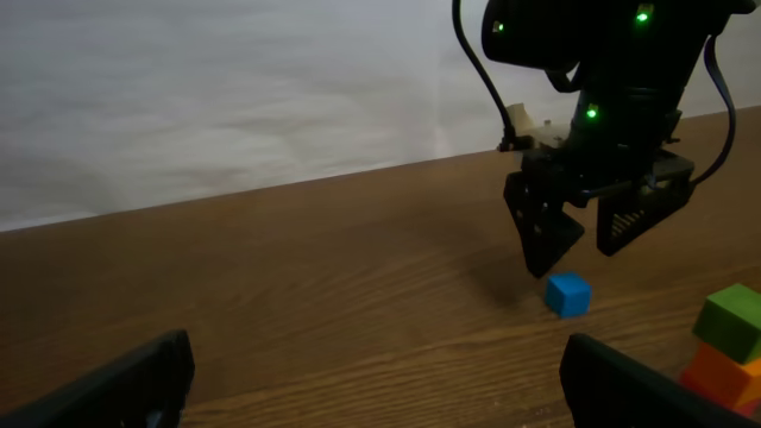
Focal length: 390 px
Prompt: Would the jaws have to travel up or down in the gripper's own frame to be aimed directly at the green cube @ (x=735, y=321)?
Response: down

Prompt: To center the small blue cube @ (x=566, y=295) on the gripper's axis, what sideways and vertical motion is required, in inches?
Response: right: 6.0 inches and down: 5.2 inches

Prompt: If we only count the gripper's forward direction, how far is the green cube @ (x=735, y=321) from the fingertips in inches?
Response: 4.1 inches

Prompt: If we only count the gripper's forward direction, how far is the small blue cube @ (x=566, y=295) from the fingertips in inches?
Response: 7.9 inches

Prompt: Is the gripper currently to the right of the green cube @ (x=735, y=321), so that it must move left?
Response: no

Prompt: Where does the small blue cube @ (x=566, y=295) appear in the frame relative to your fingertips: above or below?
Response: above

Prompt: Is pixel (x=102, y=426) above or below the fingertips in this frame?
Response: below

